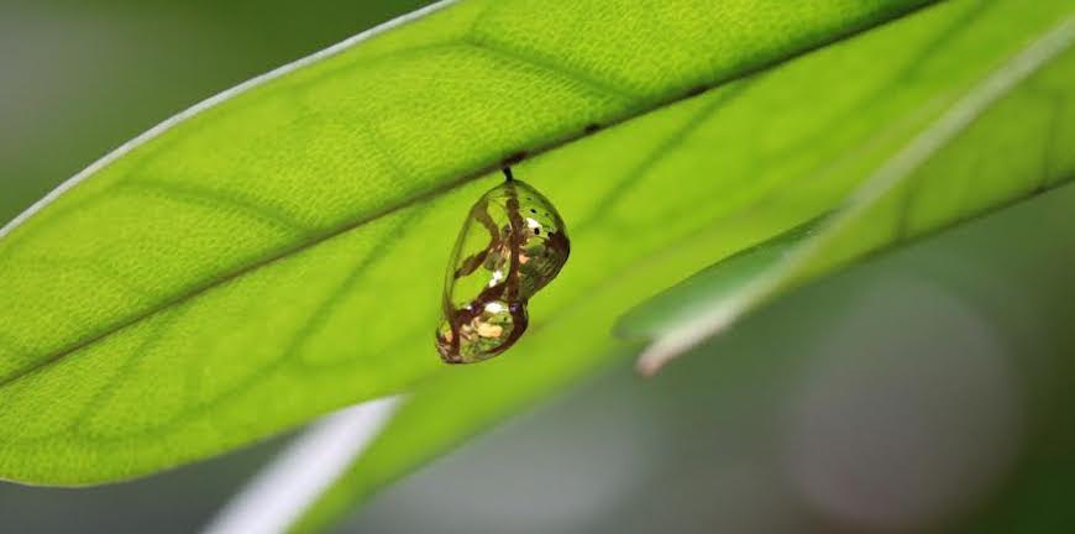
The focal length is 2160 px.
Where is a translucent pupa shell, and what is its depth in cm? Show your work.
Location: (498, 271)
Opposite edges: (456, 362), (535, 189)
Size in pixels = sqrt((535 - 456)^2 + (362 - 189)^2) = 190 px
Real size ≈ 1.9 cm
Depth = focal length * real size / size in pixels = 2160 * 1.9 / 190 = 21.6 cm
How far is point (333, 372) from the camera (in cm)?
21.5
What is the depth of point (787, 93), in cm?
20.5
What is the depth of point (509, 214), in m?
0.209
